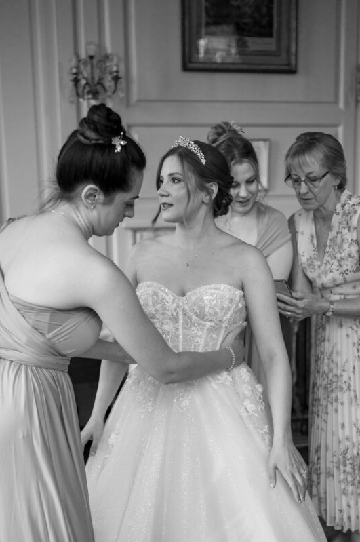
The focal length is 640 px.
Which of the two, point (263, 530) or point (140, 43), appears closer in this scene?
point (263, 530)

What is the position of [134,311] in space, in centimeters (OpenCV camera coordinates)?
(-10, 9, 140)

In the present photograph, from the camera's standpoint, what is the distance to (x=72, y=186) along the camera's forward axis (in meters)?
1.49

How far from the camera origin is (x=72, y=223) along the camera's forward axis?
4.76 feet

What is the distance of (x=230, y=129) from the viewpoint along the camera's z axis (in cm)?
268

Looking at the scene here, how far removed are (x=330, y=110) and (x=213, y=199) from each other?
9.17ft

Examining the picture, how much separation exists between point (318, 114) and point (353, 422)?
271cm

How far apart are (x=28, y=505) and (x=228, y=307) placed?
0.86m

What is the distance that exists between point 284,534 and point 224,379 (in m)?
0.49

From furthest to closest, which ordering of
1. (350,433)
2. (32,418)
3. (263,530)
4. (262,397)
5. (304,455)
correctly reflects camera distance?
1. (304,455)
2. (350,433)
3. (262,397)
4. (263,530)
5. (32,418)

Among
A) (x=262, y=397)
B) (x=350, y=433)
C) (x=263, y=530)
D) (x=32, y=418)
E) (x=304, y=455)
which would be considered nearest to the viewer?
(x=32, y=418)

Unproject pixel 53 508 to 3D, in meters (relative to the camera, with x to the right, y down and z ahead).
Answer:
(-0.28, 0.52, 1.39)

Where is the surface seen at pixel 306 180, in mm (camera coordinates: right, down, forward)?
(463, -331, 2364)

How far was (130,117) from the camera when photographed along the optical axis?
4252mm

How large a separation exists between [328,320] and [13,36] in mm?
2745

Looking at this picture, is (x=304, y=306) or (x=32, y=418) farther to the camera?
(x=304, y=306)

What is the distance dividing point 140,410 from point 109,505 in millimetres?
302

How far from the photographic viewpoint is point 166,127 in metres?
4.32

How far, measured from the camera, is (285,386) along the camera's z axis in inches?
75.3

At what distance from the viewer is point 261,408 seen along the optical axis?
6.51ft

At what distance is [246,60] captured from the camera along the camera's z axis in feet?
14.3

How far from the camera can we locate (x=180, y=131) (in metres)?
4.36

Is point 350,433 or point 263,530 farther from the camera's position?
point 350,433
